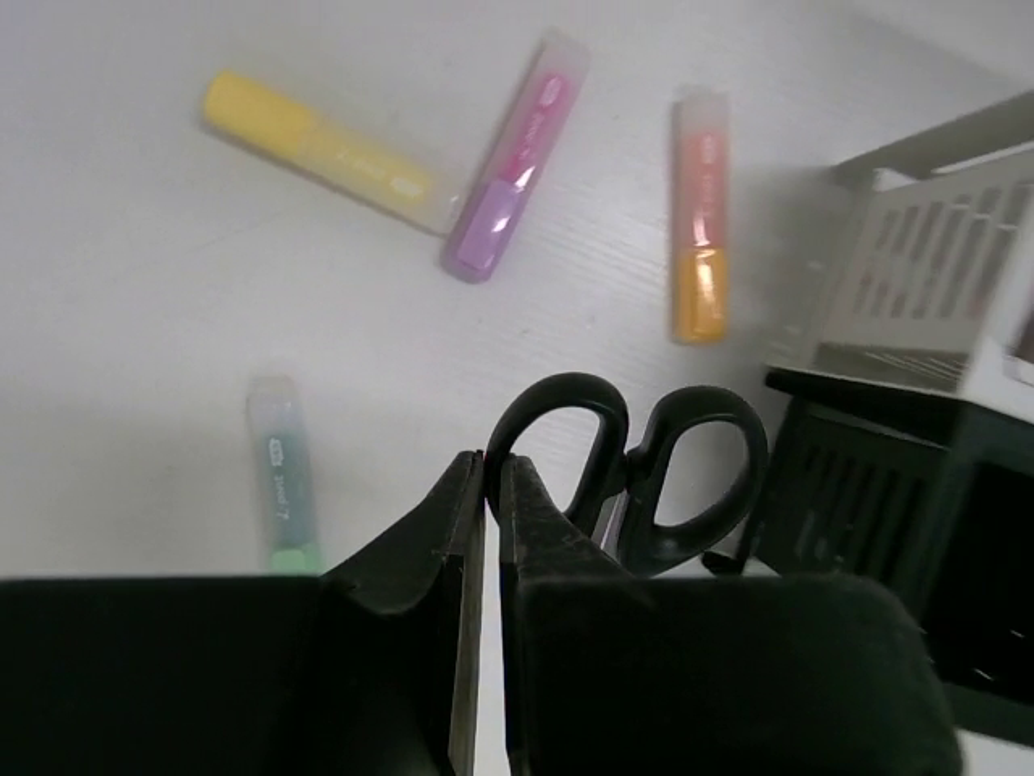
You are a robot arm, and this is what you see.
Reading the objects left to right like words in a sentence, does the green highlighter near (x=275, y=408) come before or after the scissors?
before
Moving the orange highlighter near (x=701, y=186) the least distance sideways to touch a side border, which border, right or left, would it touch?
right
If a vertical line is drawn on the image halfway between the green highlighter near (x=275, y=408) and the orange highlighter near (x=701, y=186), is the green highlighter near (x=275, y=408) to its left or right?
left
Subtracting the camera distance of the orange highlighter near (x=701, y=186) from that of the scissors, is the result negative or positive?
negative
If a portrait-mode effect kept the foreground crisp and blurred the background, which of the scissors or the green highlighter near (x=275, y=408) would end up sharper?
the scissors
